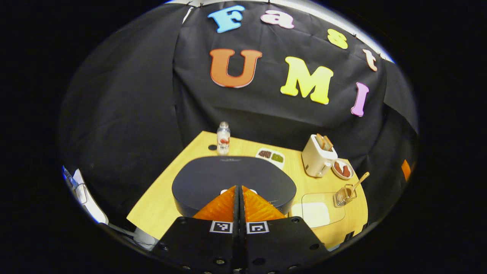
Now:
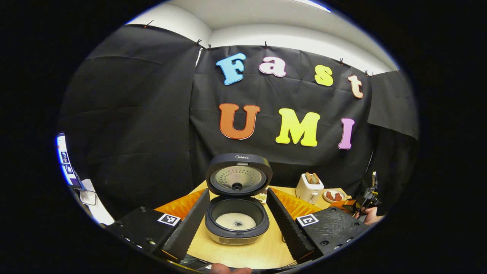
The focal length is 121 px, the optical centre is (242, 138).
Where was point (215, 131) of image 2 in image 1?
[205, 79]
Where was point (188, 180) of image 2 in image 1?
[177, 141]
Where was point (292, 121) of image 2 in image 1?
[302, 72]
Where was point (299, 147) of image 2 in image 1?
[309, 102]
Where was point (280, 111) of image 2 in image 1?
[287, 59]
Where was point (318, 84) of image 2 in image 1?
[331, 43]
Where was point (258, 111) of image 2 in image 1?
[260, 56]
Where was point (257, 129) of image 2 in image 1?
[257, 75]
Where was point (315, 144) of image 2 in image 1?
[326, 101]
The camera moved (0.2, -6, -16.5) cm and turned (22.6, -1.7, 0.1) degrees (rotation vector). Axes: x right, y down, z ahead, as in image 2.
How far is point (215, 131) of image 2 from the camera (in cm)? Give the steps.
Same point in image 1: (205, 79)
Lens distortion: too large to triangulate
Depth by eye ≈ 95.9 cm
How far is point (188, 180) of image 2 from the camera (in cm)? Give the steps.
Same point in image 1: (177, 141)
Lens distortion: too large to triangulate
Depth by eye ≈ 100.4 cm
